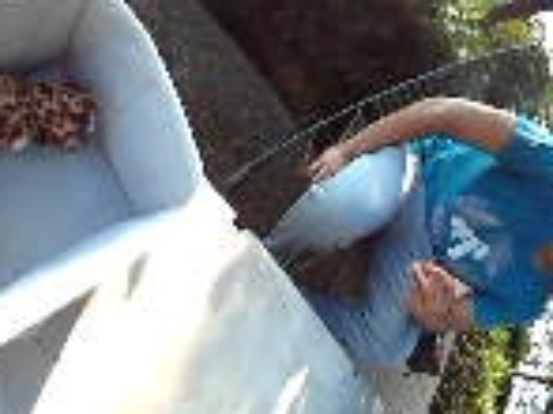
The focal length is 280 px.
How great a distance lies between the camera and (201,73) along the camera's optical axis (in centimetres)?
106.5

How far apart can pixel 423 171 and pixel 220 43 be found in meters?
0.949

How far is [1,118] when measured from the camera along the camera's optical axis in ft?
0.564

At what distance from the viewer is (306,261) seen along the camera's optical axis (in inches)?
52.44

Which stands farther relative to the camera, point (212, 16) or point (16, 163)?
point (212, 16)

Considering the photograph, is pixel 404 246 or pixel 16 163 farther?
pixel 404 246

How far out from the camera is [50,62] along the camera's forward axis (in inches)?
9.35

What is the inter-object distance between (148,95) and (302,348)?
555 millimetres

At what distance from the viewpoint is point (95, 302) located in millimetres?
278

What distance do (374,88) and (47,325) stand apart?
4.758 ft

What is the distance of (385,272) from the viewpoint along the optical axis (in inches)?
31.67

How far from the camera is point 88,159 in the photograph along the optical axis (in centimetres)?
28.1

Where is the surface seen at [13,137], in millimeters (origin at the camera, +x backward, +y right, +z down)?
(-189, -238, -78)

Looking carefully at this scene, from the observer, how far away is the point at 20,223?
216mm

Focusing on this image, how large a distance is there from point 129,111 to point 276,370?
51.1 cm

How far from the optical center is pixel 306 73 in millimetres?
1346

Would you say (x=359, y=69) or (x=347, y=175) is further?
(x=359, y=69)

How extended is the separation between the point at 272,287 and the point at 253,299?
0.168 feet

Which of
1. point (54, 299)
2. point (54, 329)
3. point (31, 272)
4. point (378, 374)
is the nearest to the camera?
point (54, 299)

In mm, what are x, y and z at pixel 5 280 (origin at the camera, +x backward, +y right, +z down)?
(-195, -272, 69)

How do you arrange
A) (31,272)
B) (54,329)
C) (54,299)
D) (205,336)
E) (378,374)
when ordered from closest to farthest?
1. (54,299)
2. (31,272)
3. (54,329)
4. (205,336)
5. (378,374)

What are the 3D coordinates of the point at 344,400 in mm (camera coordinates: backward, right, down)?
(-711, 226, 529)

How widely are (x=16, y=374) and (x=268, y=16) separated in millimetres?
1473
